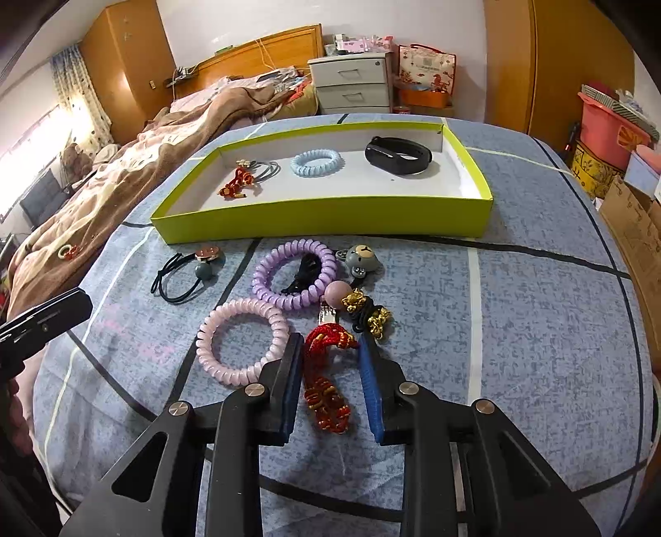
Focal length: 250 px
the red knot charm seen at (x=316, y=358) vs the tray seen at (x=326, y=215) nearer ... the red knot charm
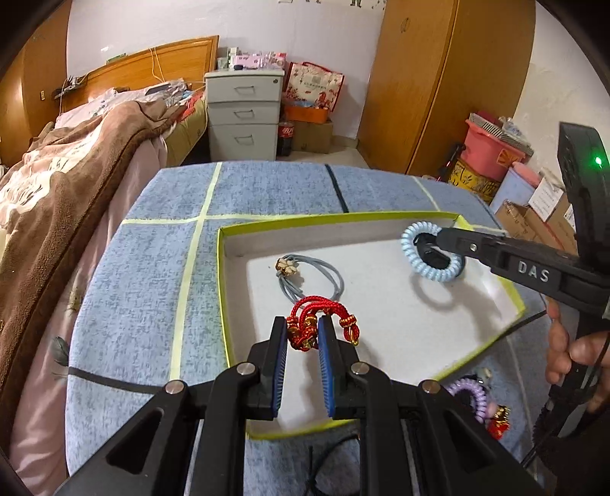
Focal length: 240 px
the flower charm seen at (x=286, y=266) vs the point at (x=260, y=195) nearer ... the flower charm seen at (x=286, y=266)
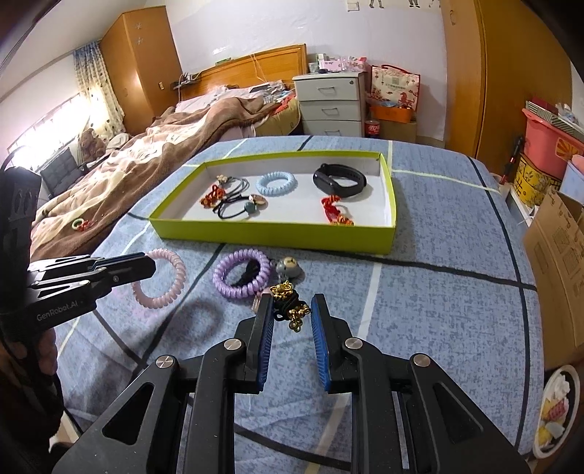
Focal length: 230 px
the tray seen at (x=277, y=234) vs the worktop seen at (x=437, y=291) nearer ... the worktop
